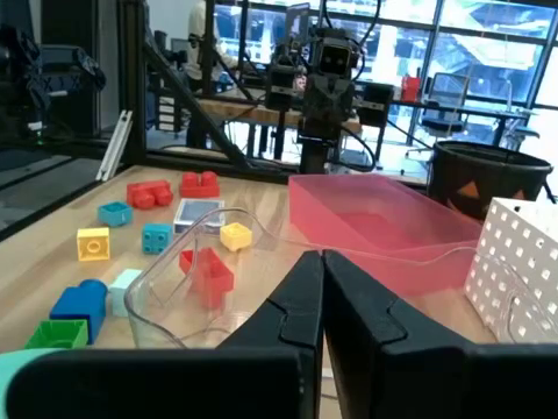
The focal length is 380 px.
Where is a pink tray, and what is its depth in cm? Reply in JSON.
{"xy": [355, 213], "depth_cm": 66.4}
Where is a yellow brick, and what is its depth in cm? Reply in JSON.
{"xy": [93, 238], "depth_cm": 41.9}
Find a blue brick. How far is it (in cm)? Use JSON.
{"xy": [114, 213], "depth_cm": 49.9}
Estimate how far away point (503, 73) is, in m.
3.695
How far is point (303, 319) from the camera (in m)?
0.067
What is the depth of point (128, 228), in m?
0.509
